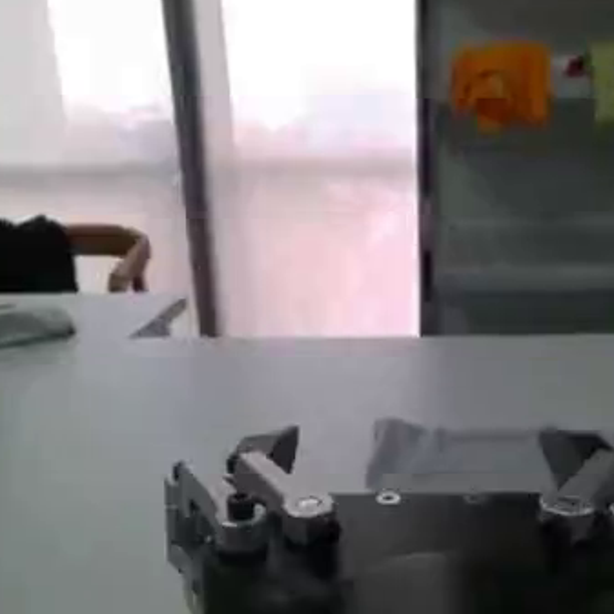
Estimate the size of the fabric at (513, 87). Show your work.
Physical span ≈ 17.6 cm
Edge pixels: (452, 87), (549, 87)
Apparent span = 549 - 452 = 97 px
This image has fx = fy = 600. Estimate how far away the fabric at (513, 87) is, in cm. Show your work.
Distance from the camera = focal length · physical span / apparent span = 600 · 17.6 / 97 = 108.9 cm
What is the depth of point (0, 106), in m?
1.832
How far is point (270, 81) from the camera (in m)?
1.720
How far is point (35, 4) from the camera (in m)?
1.745
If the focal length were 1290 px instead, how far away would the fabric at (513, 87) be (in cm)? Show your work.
Distance from the camera = focal length · physical span / apparent span = 1290 · 17.6 / 97 = 234.1 cm
